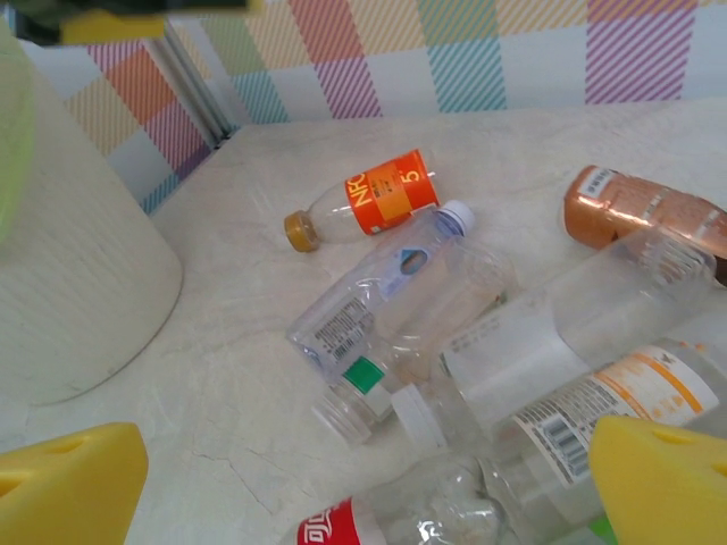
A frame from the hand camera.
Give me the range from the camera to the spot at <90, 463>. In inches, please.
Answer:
3.0 in
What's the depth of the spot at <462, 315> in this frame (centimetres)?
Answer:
29.8 cm
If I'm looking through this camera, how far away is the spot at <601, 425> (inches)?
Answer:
3.5 in
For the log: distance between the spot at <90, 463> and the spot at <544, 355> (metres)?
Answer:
0.233 m
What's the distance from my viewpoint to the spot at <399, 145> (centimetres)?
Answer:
55.0 cm
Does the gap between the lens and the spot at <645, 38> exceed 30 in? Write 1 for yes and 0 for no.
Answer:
0
